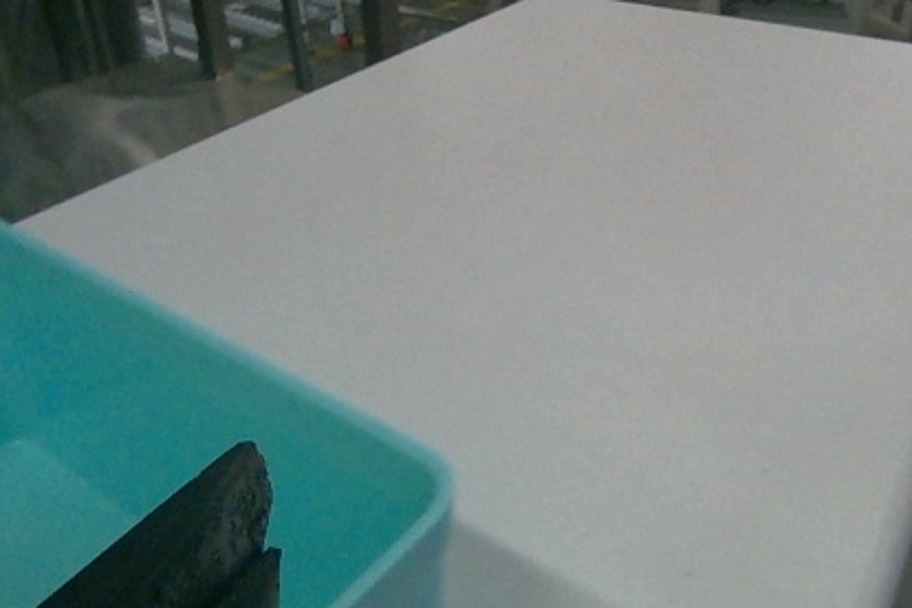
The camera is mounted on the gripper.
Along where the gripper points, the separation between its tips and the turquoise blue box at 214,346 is 11.0 cm.
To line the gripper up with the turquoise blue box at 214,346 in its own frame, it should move 9.8 cm left and 6.7 cm down.
